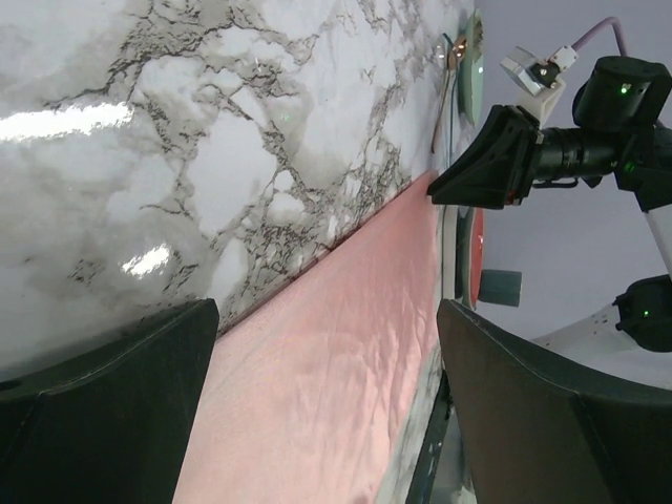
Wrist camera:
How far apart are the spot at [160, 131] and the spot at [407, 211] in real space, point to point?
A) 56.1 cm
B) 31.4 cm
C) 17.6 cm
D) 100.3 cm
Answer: B
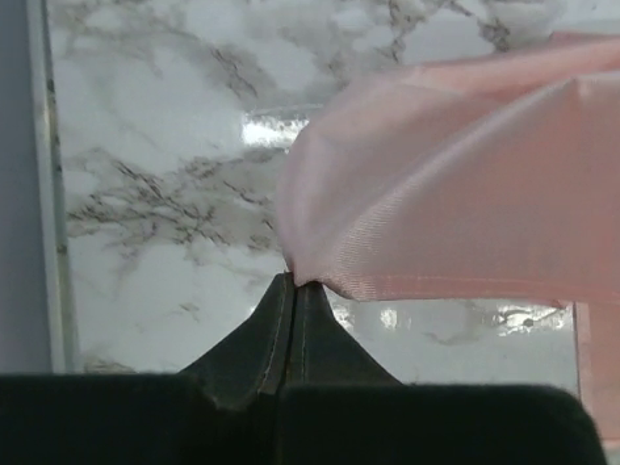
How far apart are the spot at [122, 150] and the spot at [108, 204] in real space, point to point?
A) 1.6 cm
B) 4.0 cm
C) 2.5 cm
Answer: B
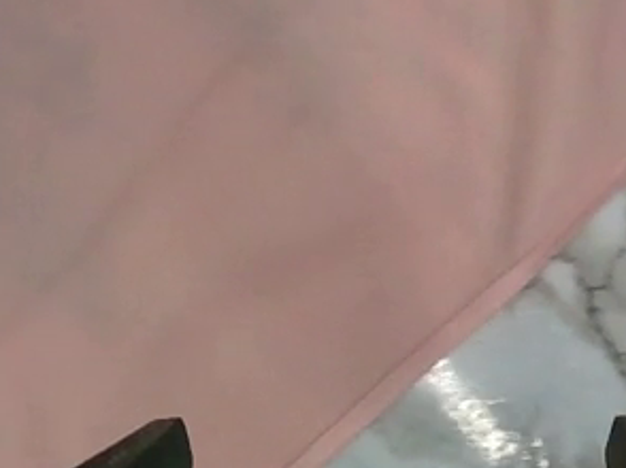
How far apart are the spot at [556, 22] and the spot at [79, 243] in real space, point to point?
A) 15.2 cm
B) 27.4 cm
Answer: A
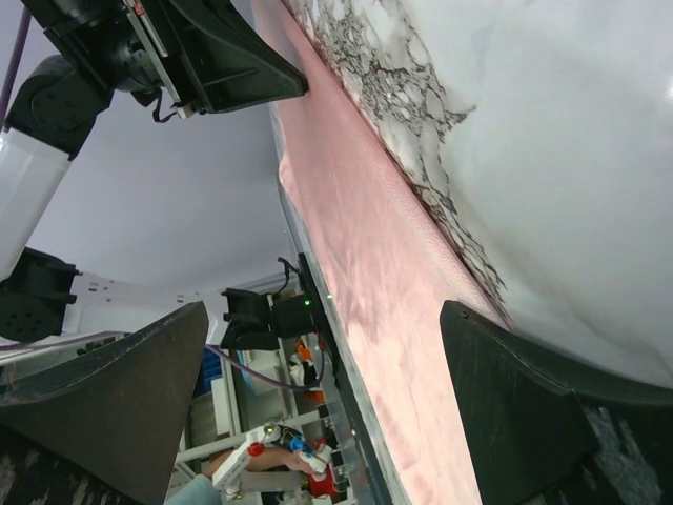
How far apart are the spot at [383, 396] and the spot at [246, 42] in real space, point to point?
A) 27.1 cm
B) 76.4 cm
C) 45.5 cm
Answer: A
